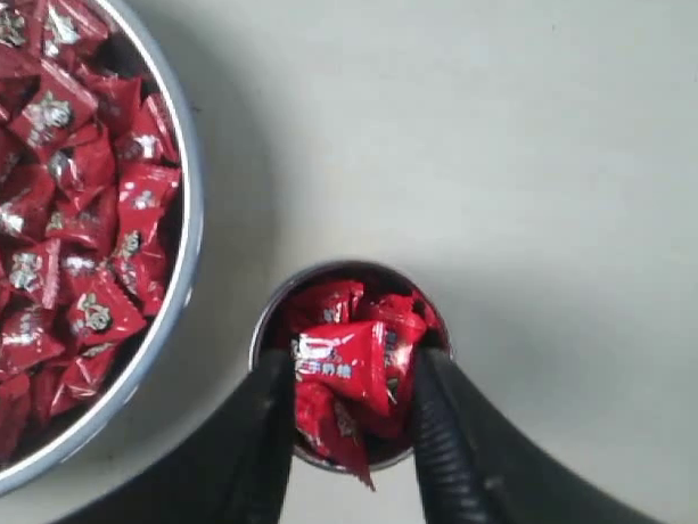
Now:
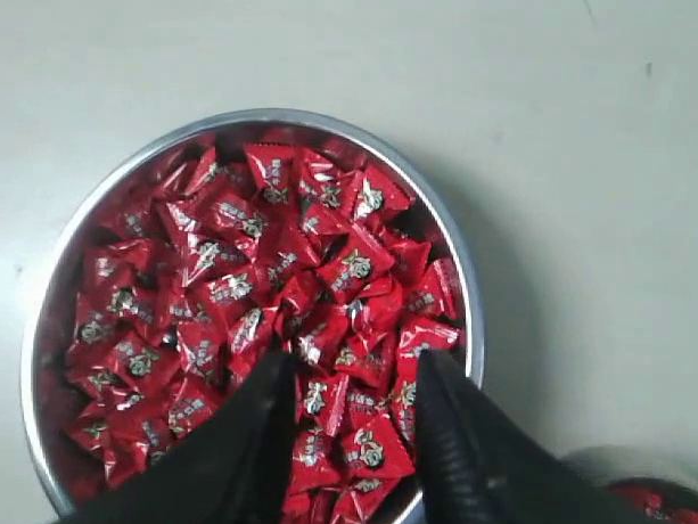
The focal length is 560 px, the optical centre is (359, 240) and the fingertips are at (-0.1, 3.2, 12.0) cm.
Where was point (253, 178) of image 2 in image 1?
out of view
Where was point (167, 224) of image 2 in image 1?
out of view
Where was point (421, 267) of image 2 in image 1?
[135, 108]
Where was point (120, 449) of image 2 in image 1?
out of view
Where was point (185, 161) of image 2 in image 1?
out of view
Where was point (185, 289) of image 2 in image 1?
out of view
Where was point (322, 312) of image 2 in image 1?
[23, 175]
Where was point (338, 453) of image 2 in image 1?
[65, 327]
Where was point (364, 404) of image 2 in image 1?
[84, 268]
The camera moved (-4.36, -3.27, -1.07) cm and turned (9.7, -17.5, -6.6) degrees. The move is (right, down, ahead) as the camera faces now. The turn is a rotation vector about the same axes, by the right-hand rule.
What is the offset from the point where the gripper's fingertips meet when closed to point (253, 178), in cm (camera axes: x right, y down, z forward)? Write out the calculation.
In image 1: out of view, so can't triangulate
Estimated depth ~ 30.6 cm
Right of the camera = (x - centre x) * depth / focal length = (253 - 359) * 30.6 / 560 = -5.8 cm
Down from the camera = (y - centre y) * depth / focal length = (178 - 240) * 30.6 / 560 = -3.4 cm
From the fingertips = (right, down, depth) - fingertips = (-5.8, -3.4, 30.6) - (-0.1, 3.2, 12.0) = (-5.7, -6.6, 18.6) cm
Is that point where the fingertips would close? no
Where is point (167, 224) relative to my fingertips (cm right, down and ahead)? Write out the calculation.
In image 1: out of view, so can't triangulate
Estimated depth ~ 30.4 cm
Right of the camera = (x - centre x) * depth / focal length = (167 - 359) * 30.4 / 560 = -10.4 cm
Down from the camera = (y - centre y) * depth / focal length = (224 - 240) * 30.4 / 560 = -0.9 cm
From the fingertips = (right, down, depth) - fingertips = (-10.4, -0.9, 30.4) - (-0.1, 3.2, 12.0) = (-10.3, -4.1, 18.4) cm
Is that point where the fingertips would close? no
